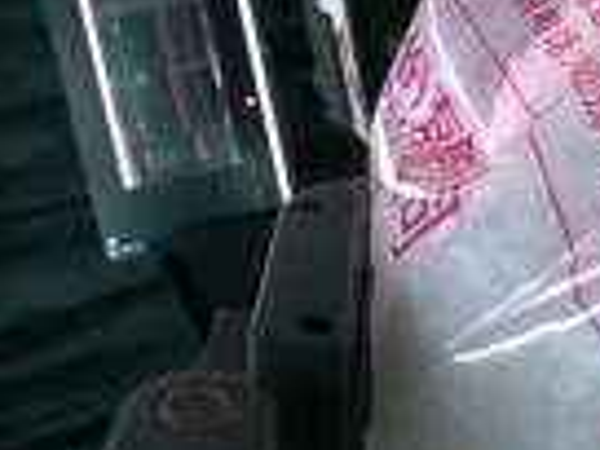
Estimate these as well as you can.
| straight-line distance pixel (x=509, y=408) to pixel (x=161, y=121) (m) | 1.84 |
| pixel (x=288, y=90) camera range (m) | 1.85 |
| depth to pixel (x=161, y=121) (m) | 1.88 |
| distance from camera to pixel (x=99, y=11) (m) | 1.85 |
